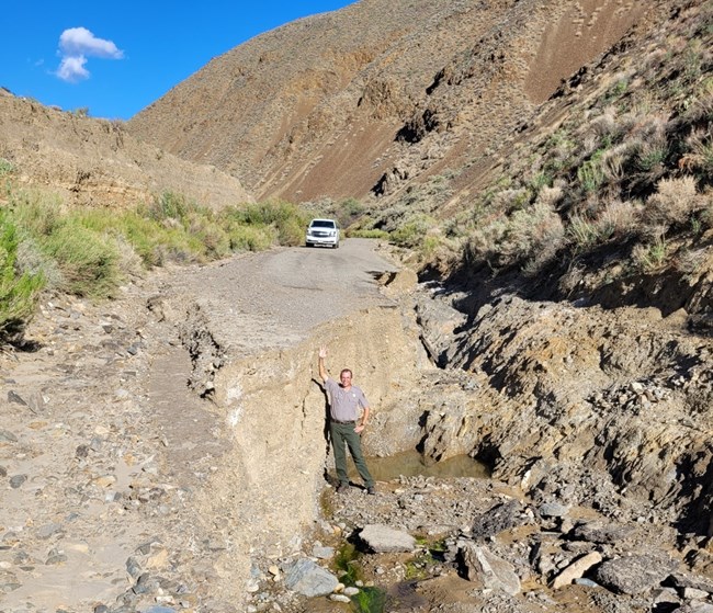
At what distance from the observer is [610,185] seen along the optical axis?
12.0 m

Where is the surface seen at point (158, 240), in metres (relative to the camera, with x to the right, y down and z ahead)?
(-4.98, -1.65, 15.36)

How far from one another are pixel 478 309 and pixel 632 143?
490 centimetres

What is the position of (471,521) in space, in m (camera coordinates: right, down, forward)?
(1.15, 2.15, 6.11)

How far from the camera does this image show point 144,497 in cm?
432

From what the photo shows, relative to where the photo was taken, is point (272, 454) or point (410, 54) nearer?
point (272, 454)

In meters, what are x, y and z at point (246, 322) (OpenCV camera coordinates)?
(-1.59, 0.24, 8.83)

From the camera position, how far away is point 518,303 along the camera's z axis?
10.5m

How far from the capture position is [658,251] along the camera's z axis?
27.8 ft

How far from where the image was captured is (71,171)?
57.5 feet

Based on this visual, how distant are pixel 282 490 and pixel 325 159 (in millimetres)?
63813

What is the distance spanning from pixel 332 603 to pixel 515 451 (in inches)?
138

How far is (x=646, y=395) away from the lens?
266 inches

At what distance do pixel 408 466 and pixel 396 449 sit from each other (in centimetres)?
50

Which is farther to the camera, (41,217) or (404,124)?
(404,124)

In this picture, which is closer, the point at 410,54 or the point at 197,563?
the point at 197,563

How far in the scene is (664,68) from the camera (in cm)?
2169

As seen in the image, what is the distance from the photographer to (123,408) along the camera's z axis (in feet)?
18.3

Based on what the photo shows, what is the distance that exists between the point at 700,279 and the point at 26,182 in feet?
49.1

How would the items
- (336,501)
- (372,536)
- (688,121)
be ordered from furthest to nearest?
(688,121) → (336,501) → (372,536)

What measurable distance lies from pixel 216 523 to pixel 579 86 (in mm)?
39731

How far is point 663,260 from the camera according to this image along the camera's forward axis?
8.45m

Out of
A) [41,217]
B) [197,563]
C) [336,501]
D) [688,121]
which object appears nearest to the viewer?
[197,563]
